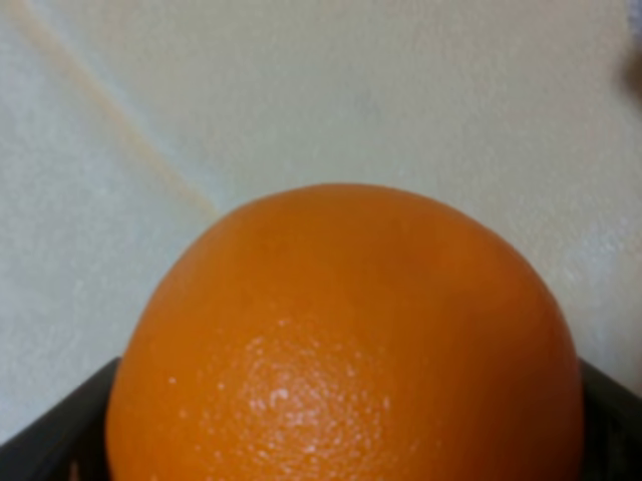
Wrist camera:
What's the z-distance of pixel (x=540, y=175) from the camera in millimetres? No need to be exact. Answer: 193 millimeters
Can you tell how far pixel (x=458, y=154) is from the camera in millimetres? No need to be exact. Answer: 194 millimeters
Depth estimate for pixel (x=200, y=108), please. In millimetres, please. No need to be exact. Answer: 203 millimeters
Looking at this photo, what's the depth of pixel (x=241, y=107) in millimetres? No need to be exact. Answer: 201 millimeters
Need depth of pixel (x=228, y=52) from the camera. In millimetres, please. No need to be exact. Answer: 198 millimeters
